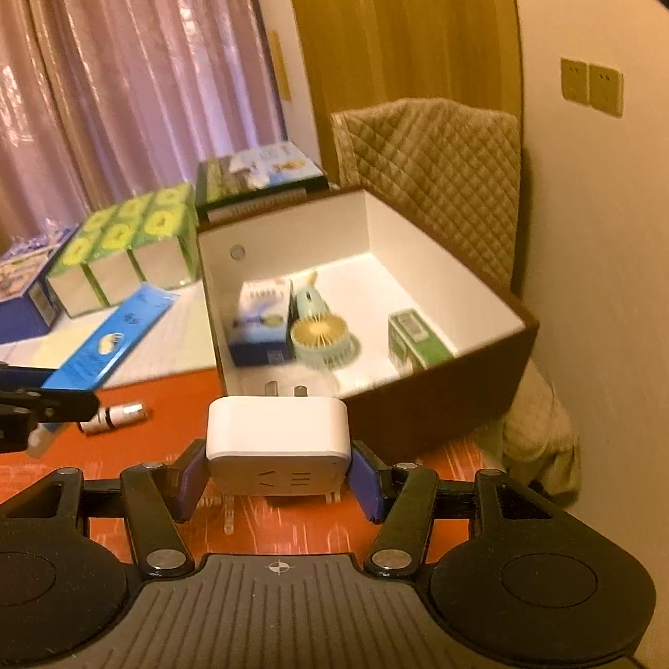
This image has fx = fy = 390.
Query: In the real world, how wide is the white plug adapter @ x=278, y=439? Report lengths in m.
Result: approx. 0.047 m
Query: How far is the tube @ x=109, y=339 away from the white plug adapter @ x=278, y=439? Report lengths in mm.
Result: approx. 150 mm
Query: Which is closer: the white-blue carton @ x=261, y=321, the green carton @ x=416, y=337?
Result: the green carton
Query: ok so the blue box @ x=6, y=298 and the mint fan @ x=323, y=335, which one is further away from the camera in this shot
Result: the blue box
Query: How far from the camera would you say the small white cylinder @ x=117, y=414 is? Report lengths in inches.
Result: approx. 15.9 in
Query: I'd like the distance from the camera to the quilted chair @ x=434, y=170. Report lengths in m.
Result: approx. 0.667 m
